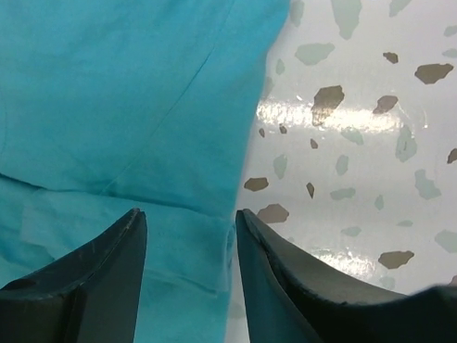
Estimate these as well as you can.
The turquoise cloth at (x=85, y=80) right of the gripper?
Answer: No
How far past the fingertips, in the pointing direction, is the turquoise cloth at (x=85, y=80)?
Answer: ~93 mm
